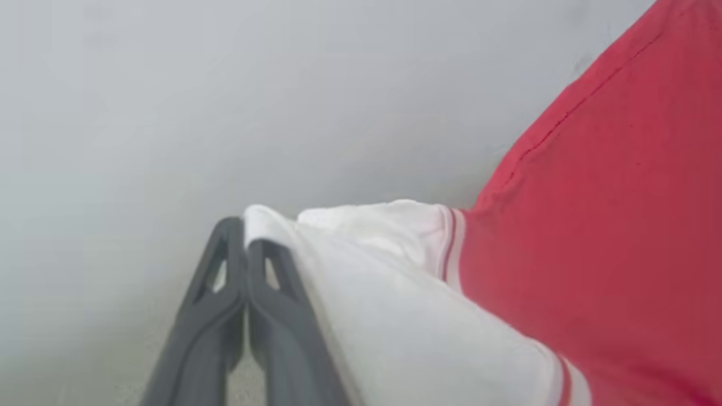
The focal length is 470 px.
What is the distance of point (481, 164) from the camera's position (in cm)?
80.0

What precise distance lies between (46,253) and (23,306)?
92 millimetres

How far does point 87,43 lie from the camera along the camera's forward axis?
1.546 ft

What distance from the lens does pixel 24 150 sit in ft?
1.59

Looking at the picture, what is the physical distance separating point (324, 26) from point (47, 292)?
51.9 centimetres

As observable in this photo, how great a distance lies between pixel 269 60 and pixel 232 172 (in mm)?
158

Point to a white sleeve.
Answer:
(417, 345)

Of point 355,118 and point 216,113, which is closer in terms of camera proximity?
point 216,113

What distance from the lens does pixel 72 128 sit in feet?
1.64

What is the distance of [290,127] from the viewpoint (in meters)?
0.63

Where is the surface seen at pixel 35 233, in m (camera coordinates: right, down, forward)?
(-0.417, 0.040, 0.528)

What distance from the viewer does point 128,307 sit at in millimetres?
626

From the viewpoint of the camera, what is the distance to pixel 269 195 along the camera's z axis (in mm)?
654

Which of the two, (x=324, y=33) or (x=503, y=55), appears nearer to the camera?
(x=324, y=33)

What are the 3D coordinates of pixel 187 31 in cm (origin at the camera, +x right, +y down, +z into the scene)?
(-20.2, -20.5, 51.8)

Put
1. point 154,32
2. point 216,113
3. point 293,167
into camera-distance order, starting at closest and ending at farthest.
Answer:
1. point 154,32
2. point 216,113
3. point 293,167

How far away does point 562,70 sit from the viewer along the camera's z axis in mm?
790

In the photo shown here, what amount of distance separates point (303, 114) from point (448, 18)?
239mm
